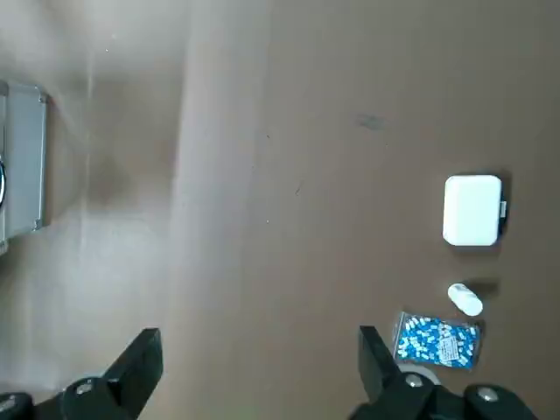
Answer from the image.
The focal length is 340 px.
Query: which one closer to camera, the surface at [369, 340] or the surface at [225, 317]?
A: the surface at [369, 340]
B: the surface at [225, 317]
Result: A
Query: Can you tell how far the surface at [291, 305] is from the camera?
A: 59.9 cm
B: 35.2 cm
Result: A
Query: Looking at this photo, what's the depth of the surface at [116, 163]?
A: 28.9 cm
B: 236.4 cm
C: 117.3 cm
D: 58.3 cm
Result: D
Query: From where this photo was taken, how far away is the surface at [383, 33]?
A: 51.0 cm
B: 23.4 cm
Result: A
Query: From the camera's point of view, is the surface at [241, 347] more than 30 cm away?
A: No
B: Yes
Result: B
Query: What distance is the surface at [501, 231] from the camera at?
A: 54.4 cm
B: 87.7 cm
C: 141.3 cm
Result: A
